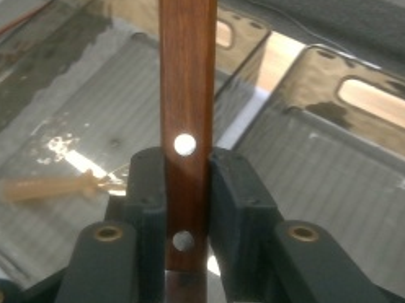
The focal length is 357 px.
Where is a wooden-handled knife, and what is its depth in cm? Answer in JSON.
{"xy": [185, 54], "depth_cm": 8.1}
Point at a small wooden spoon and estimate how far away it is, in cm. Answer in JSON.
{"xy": [56, 189], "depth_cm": 30.4}
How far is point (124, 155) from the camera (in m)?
0.323
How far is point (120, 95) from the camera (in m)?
0.358
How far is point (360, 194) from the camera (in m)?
0.289
